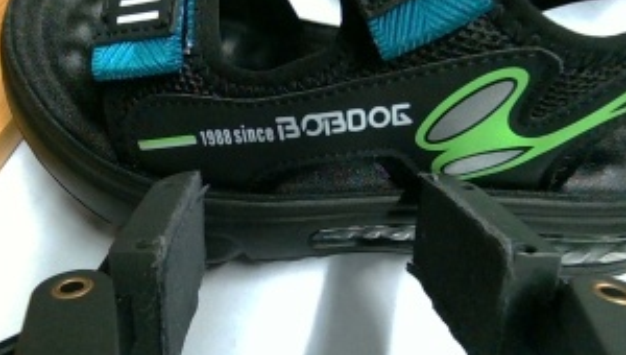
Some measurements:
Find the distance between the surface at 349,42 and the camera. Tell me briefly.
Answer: The surface at 349,42 is at a depth of 9.1 centimetres.
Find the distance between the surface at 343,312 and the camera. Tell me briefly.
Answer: The surface at 343,312 is at a depth of 12.7 centimetres.
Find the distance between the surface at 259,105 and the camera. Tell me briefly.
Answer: The surface at 259,105 is at a depth of 9.6 centimetres.
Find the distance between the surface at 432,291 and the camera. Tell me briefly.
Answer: The surface at 432,291 is at a depth of 9.0 centimetres.
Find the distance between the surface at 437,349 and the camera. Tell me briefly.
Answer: The surface at 437,349 is at a depth of 12.6 centimetres.
